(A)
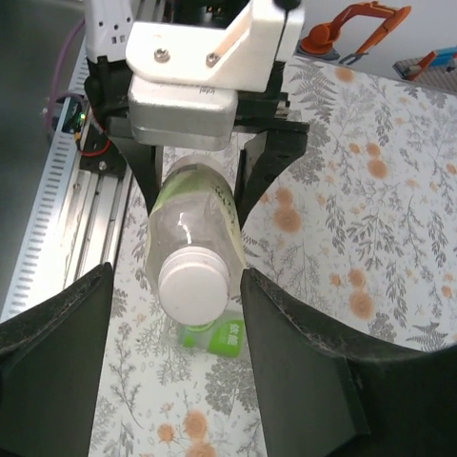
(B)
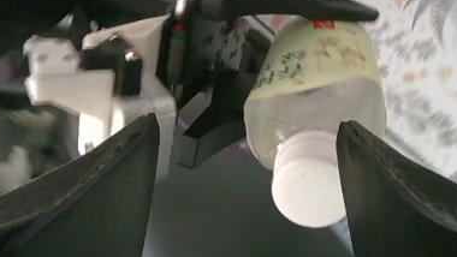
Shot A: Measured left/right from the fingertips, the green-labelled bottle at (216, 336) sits 4 centimetres right.
